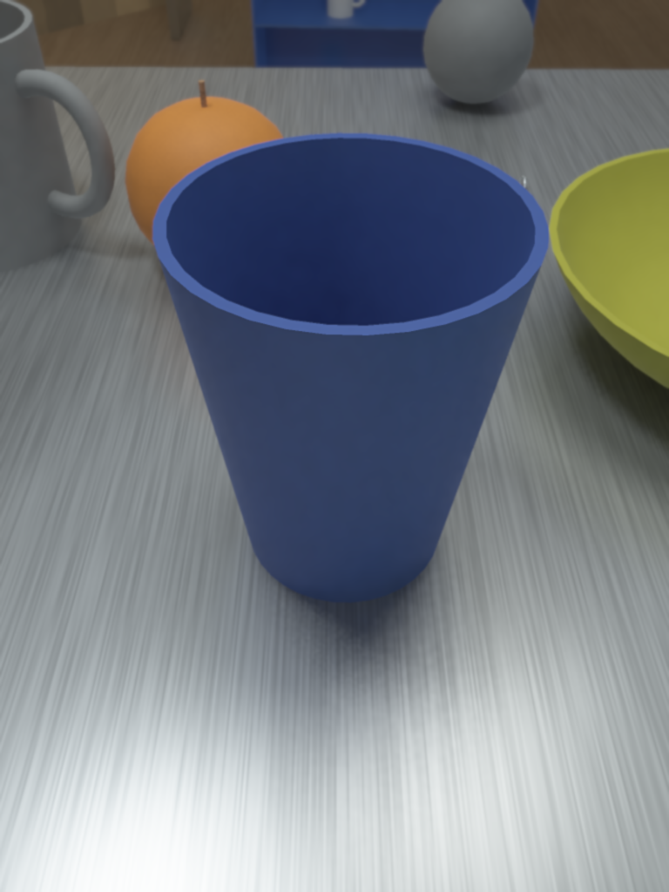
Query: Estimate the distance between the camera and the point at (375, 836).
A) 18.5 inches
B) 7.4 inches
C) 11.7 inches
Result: B
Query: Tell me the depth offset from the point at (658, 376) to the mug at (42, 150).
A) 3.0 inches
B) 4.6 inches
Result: A
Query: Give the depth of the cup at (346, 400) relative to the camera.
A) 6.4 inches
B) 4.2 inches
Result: A
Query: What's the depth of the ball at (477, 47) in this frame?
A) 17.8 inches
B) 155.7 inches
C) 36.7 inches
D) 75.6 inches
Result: A
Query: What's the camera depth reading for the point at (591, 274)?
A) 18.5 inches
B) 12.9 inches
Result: B
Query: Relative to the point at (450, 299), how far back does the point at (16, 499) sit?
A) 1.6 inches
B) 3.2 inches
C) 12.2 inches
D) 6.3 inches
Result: A
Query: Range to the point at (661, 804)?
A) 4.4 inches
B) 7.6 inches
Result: B
